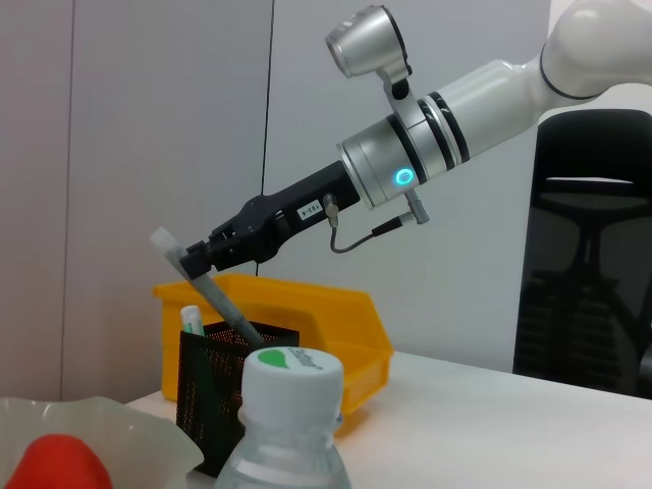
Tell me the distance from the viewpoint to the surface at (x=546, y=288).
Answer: 172.9cm.
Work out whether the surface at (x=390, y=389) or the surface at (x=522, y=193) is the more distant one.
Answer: The surface at (x=522, y=193).
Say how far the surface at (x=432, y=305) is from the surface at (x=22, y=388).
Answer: 54.8cm.
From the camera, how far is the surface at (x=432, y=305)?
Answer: 90.3cm.
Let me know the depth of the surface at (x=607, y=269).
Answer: 164.5cm.
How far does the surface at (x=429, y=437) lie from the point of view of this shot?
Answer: 59.1cm.
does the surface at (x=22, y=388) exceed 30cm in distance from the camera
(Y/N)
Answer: Y.
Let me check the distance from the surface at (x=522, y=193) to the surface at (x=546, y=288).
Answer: 96.4cm.
